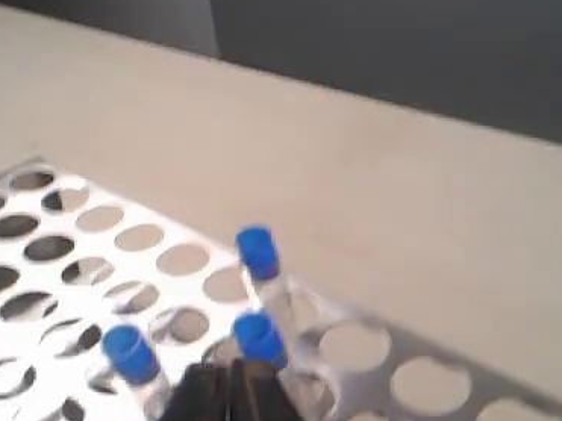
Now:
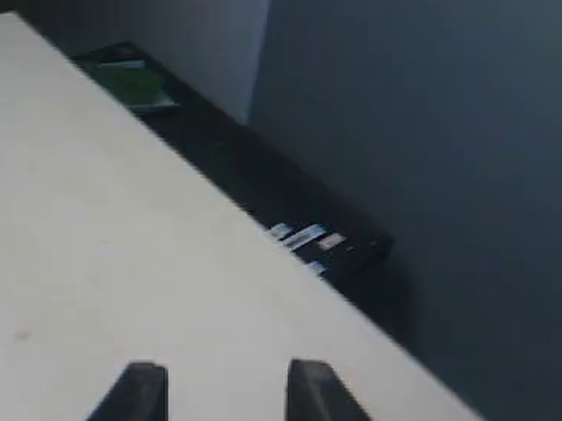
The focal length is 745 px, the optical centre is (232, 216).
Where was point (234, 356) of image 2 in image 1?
[197, 122]
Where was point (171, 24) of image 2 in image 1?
[139, 2]
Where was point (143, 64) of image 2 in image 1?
hidden
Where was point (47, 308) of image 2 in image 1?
[46, 130]
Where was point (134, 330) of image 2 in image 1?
[115, 126]
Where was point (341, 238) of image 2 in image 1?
hidden
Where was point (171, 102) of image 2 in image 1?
hidden
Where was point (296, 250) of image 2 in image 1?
hidden
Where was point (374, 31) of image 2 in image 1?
out of view
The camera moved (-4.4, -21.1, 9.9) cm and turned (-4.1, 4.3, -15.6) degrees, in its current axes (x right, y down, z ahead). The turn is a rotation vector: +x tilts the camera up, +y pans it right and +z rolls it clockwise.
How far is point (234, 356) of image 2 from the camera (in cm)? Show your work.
Same point in image 1: (197, 122)
Lens distortion: small
With the camera's turn undone = (197, 122) rotated by (4.1, -4.3, 15.6) degrees = (175, 54)
Shift in y = 54 − 356 = -302 px
Pixels from centre = 54 − 216 = -162 px
Depth = (focal length × move down − pixels from centre × move ahead) / shift = (745 × (-21.1) − (-162) × 9.9) / (-302) = (-15719.5 − (-1603.8)) / (-302) = -14115.7 / (-302) = 46.7 cm
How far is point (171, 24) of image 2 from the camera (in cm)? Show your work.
Same point in image 1: (139, 2)
Lens distortion: small
With the camera's turn undone = (139, 2) rotated by (4.1, -4.3, 15.6) degrees = (150, -84)
Shift in y = -84 − 24 = -108 px
Pixels from centre = -84 − 216 = -300 px
Depth = (focal length × move down − pixels from centre × move ahead) / shift = (745 × (-21.1) − (-300) × 9.9) / (-108) = (-15719.5 − (-2970)) / (-108) = -12749.5 / (-108) = 118.1 cm
